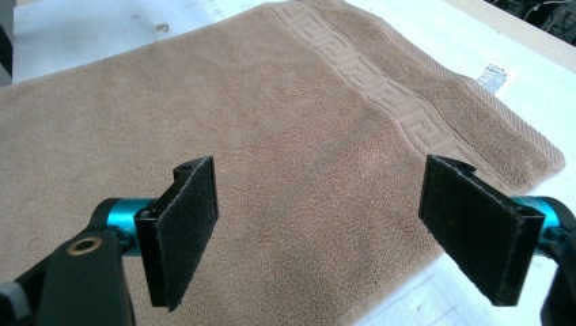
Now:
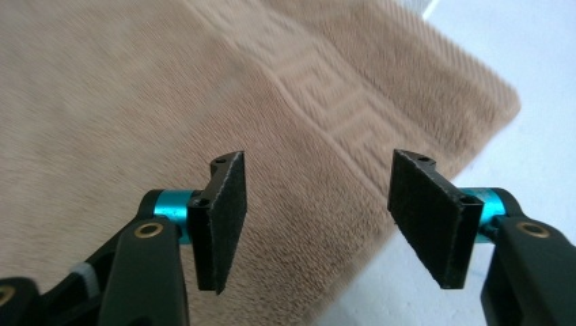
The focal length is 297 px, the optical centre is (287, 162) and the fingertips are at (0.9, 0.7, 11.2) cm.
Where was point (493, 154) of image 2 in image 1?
[544, 190]
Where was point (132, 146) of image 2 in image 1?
[305, 152]
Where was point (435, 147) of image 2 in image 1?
[503, 180]
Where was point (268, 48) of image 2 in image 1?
[390, 102]
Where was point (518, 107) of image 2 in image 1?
[563, 165]
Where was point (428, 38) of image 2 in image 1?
[501, 112]
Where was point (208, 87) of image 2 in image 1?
[351, 122]
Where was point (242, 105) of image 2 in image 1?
[378, 136]
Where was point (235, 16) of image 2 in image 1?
[365, 79]
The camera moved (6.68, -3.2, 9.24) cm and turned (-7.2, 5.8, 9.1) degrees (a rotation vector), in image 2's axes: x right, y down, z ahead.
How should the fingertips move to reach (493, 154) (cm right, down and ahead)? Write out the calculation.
Match in image 1: (544, 190)
Lens distortion: small
Corrected for the turn = (544, 190) rotated by (7.2, -5.8, -9.1) degrees = (495, 116)
Disparity in y = 116 − 154 = -38 px
Pixels from centre = 116 − 162 = -46 px
Depth = (focal length × move down − pixels from centre × move ahead) / disparity = (297 × (-3.2) − (-46) × 9.24) / (-38) = (-950.4 − (-425.04)) / (-38) = -525.36 / (-38) = 13.8 cm
Right of the camera = (x − centre x) × depth / focal length = (493 − 287) × 13.8 / 297 = 9.6 cm
Down from the camera = (y − centre y) × depth / focal length = (154 − 162) × 13.8 / 297 = -0.4 cm
From the fingertips = (right, down, depth) − fingertips = (9.6, -0.4, 13.8) − (0.9, 0.7, 11.2) = (8.7, -1.1, 2.6) cm
Between the fingers? no
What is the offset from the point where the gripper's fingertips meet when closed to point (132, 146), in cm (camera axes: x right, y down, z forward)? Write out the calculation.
Match in image 1: (305, 152)
Lens distortion: small
Corrected for the turn = (305, 152) rotated by (7.2, -5.8, -9.1) degrees = (270, 114)
Disparity in x = 270 − 132 = 138 px
Pixels from centre = 270 − 287 = -17 px
Depth = (focal length × move right − pixels from centre × move ahead) / disparity = (297 × 6.68 − (-17) × 9.24) / 138 = (1983.96 − (-157.08)) / 138 = 2141.04 / 138 = 15.5 cm
Right of the camera = (x − centre x) × depth / focal length = (132 − 287) × 15.5 / 297 = -8.1 cm
Down from the camera = (y − centre y) × depth / focal length = (146 − 162) × 15.5 / 297 = -0.8 cm
From the fingertips = (right, down, depth) − fingertips = (-8.1, -0.8, 15.5) − (0.9, 0.7, 11.2) = (-9.0, -1.5, 4.3) cm
Between the fingers? no
